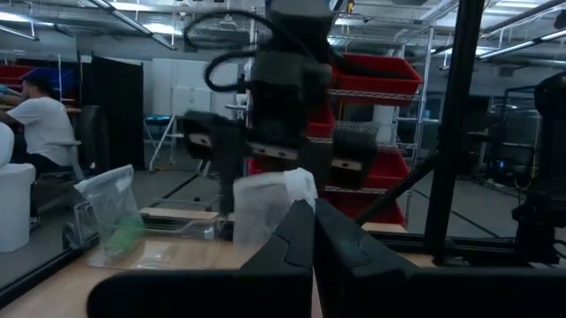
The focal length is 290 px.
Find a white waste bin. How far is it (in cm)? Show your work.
Location: (16, 173)
Edges: (17, 164), (17, 248)
Size in the image = 248 − 164 = 84 px
Actual size ≈ 59.6 cm
Distance = focal length × actual size / size in the image = 290 × 59.6 / 84 = 205.8 cm
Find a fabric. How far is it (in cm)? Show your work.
Location: (40, 114)
Edges: (30, 99), (64, 165)
Size in the image = √((64 − 30)² + (165 − 99)²) = 74 px
Actual size ≈ 58.4 cm
Distance = focal length × actual size / size in the image = 290 × 58.4 / 74 = 228.9 cm
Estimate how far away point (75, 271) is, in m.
0.482
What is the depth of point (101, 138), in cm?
277.0
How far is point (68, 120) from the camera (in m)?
2.369
